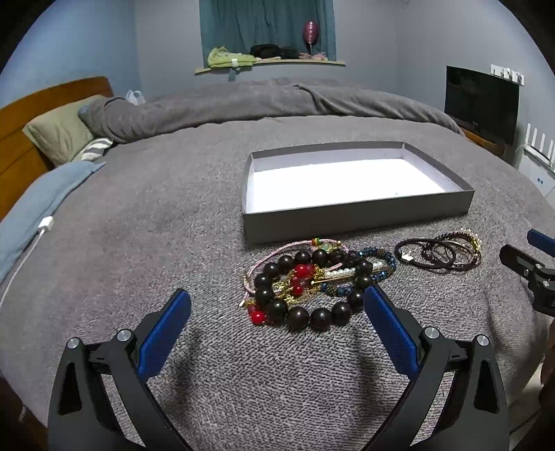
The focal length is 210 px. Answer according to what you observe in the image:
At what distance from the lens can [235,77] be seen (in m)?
1.780

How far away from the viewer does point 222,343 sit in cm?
12.3

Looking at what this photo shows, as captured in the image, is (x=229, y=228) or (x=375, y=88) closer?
(x=229, y=228)

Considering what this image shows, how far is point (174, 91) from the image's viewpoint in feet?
5.774

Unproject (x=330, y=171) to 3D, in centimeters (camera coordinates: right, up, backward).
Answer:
(8.4, 9.2, -32.4)

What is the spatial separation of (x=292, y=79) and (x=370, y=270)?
1.352 metres

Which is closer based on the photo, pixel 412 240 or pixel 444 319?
pixel 444 319

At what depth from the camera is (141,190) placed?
0.343m

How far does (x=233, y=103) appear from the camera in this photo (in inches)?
27.86

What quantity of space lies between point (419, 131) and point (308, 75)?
187.0 centimetres

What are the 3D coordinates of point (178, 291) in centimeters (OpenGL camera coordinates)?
(-5.5, -3.4, -10.5)

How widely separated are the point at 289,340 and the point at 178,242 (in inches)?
6.30

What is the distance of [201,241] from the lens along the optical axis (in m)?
0.218

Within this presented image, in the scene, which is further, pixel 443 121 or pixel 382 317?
pixel 443 121

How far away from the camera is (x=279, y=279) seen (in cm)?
16.7

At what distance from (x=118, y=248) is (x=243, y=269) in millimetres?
176

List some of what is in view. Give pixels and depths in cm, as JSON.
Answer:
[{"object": "bed", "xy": [139, 215], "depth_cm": 27.3}, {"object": "grey tray", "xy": [357, 217], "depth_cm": 19.2}]
